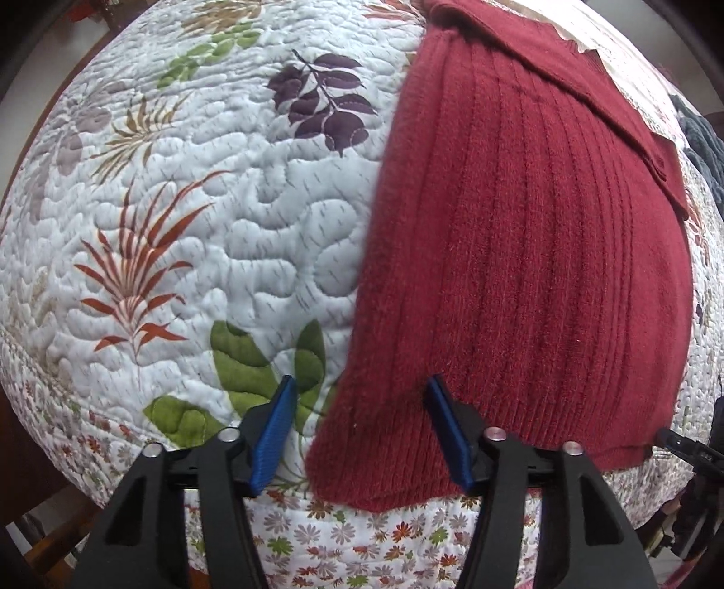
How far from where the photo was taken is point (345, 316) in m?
0.116

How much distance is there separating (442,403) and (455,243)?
0.243 ft

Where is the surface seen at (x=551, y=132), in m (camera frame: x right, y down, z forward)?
(0.146, -0.136, 0.144)

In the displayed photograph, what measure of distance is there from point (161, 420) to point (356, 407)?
10.4cm

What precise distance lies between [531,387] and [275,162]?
177 mm

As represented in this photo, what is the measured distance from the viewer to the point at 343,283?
11.6cm

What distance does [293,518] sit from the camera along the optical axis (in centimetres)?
10.9

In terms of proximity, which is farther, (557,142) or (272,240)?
(557,142)

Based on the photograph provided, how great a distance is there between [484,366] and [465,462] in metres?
0.067

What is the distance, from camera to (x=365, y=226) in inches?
4.58

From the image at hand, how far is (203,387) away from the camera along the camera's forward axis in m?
0.114

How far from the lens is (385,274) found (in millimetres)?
115

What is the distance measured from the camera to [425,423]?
0.396ft

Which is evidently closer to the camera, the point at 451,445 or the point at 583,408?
the point at 451,445

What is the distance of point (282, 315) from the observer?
11.6 centimetres

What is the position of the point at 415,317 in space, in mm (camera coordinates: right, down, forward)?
(23, 4, 119)

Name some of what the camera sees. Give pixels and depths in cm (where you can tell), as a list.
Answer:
- dark red ribbed sweater [520,253]: 12.9 cm
- dark grey knit [701,140]
- quilted floral bedspread [226,226]: 11.9 cm

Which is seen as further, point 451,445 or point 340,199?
point 340,199
